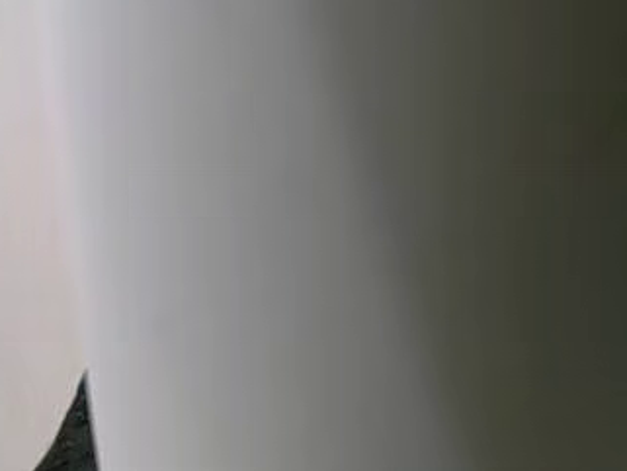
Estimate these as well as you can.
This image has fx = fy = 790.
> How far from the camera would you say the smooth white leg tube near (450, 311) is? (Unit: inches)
2.0 in.
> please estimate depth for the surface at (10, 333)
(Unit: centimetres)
Maybe 38.6 cm.
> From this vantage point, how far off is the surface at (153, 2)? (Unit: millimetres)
The depth is 51 mm.
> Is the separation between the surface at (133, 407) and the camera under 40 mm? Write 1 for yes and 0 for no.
0
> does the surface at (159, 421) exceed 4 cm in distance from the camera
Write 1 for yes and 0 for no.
1
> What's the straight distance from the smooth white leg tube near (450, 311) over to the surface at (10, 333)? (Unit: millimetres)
Best guess: 374 mm.
